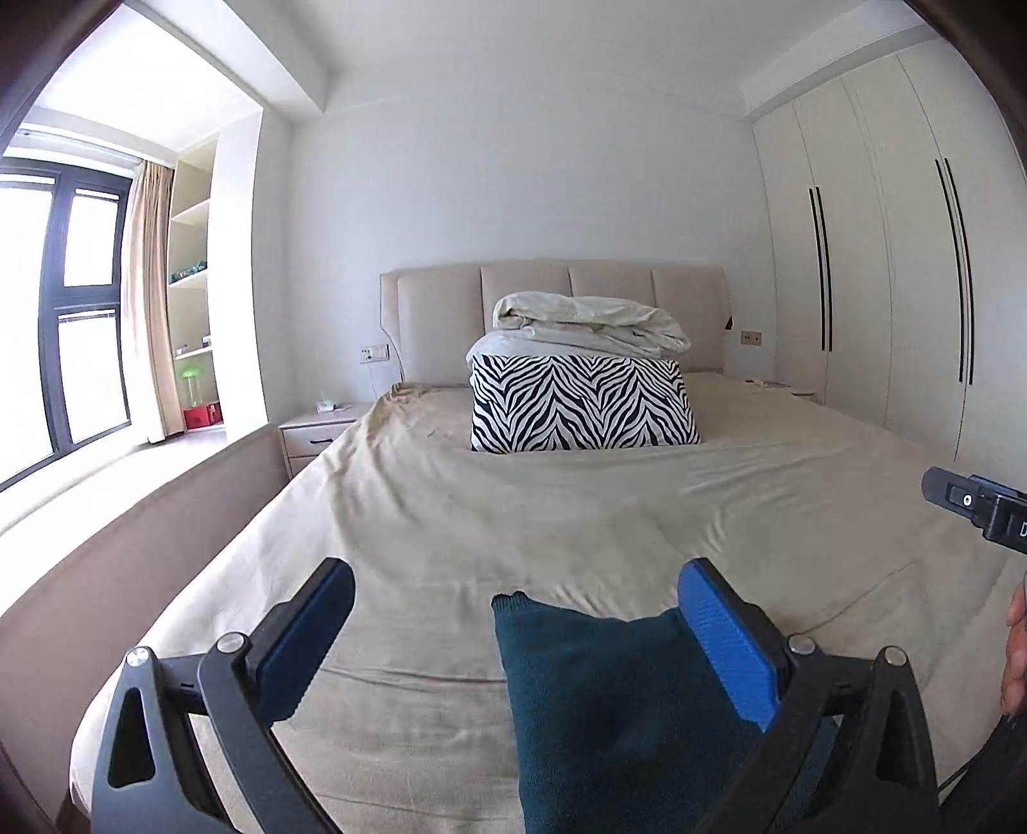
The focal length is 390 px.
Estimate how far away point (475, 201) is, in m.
1.799
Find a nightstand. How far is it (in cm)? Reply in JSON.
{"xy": [320, 430], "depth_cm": 169.3}
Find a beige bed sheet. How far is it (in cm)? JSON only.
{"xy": [513, 513], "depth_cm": 60.0}
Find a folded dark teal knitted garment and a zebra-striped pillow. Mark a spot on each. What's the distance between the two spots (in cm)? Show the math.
Folded dark teal knitted garment: at (610, 706), depth ≈ 25.6 cm
Zebra-striped pillow: at (581, 400), depth ≈ 92.7 cm
Gap in the image plane ≈ 32.2 cm
Depth gap = 92.7 − 25.6 = 67.1 cm
Straight-line distance = √(gap in the image plane² + depth gap²) = √(32.2² + 67.1²) = 74.4 cm
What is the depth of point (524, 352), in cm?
103.7
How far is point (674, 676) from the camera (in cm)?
27.3
